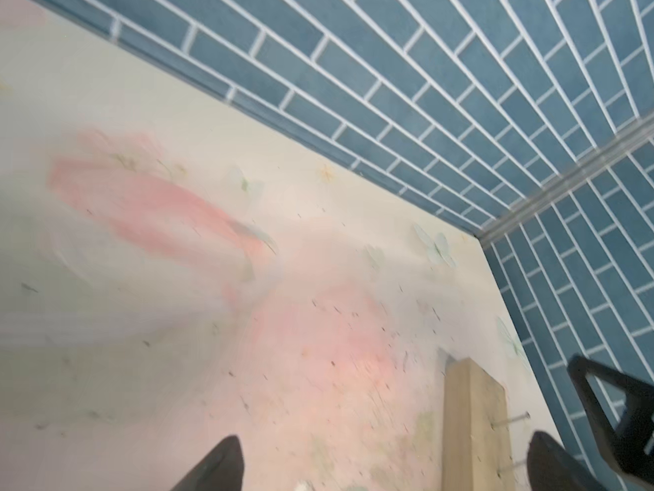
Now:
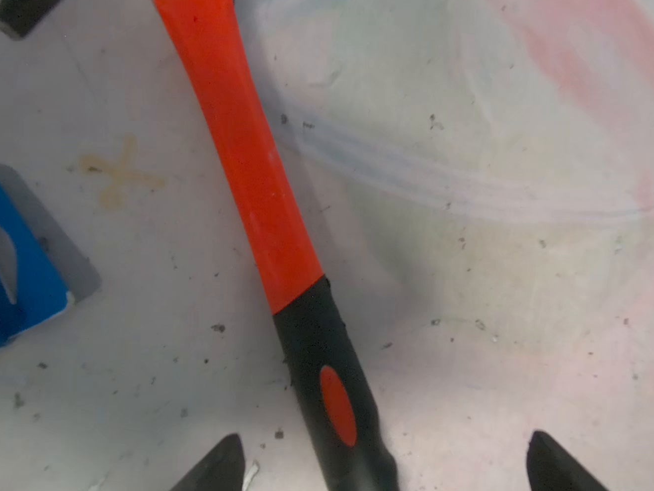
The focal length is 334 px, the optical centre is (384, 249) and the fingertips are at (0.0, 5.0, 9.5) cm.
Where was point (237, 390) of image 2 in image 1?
out of view
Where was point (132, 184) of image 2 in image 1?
out of view
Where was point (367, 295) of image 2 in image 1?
out of view
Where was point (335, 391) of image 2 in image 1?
out of view
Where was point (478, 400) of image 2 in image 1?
[96, 470]
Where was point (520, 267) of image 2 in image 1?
[128, 364]
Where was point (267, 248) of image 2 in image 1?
out of view
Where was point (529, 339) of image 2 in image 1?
[144, 410]
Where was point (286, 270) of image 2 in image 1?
out of view
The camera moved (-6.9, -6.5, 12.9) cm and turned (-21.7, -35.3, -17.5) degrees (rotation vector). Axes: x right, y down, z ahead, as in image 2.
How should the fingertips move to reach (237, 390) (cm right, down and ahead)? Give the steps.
Match in image 1: out of view, so can't triangulate
Depth by eye ≈ 11.2 cm
Right of the camera ≈ -4.9 cm
Down from the camera ≈ 4.4 cm
From the fingertips = (right, down, depth) - fingertips = (-4.9, 4.4, 11.2) - (0.0, 5.0, 9.5) = (-4.9, -0.6, 1.7) cm
Between the fingers? no
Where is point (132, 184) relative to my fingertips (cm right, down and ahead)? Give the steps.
Match in image 1: out of view, so can't triangulate
Depth by eye ≈ 10.6 cm
Right of the camera = (x - centre x) × depth / focal length = (132 - 384) × 10.6 / 334 = -8.0 cm
Down from the camera = (y - centre y) × depth / focal length = (184 - 249) × 10.6 / 334 = -2.1 cm
From the fingertips = (right, down, depth) - fingertips = (-8.0, -2.1, 10.6) - (0.0, 5.0, 9.5) = (-8.0, -7.1, 1.1) cm
Between the fingers? no
